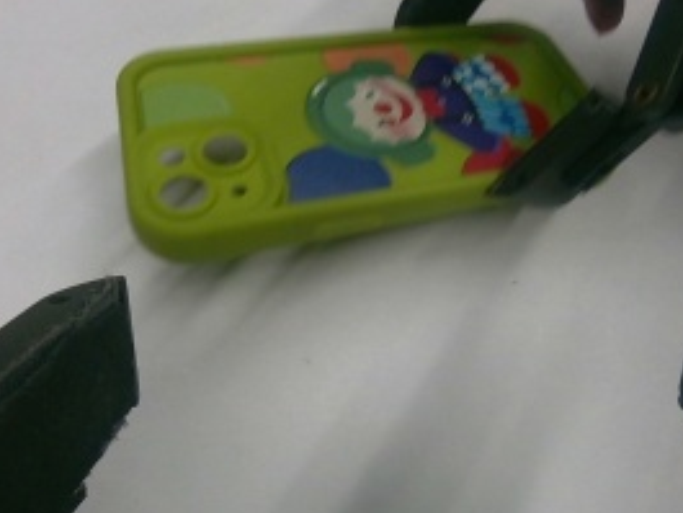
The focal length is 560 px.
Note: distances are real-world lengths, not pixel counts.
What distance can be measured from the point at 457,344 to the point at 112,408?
0.11 metres

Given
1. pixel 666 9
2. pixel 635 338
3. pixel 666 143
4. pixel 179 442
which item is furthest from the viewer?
pixel 666 143

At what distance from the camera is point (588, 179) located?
15.3 cm

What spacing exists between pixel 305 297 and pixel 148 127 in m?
0.07

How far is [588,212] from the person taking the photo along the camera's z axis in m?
0.20

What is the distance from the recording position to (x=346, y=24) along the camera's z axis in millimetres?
249

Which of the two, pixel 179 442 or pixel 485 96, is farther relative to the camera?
pixel 485 96

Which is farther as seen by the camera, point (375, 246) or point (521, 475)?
point (375, 246)

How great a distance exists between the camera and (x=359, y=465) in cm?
15.0

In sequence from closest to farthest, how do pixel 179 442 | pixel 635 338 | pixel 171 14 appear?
pixel 179 442 → pixel 635 338 → pixel 171 14

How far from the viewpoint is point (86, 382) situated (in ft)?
0.24

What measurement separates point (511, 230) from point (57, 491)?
16.1 cm

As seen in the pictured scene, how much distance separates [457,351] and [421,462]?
35mm

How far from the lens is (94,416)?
7.7cm

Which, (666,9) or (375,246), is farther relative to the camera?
(375,246)

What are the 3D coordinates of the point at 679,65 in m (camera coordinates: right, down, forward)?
(0.079, -0.044, 0.127)

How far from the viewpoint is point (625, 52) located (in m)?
0.25

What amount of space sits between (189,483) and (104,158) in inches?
4.67

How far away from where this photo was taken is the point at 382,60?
189mm

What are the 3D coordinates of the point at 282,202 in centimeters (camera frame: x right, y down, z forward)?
(-1.6, -1.5, 15.2)

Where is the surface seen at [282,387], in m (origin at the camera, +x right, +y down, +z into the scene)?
(-0.017, 0.038, 0.160)

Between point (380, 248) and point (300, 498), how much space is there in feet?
0.27

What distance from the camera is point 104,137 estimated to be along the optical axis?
0.21m
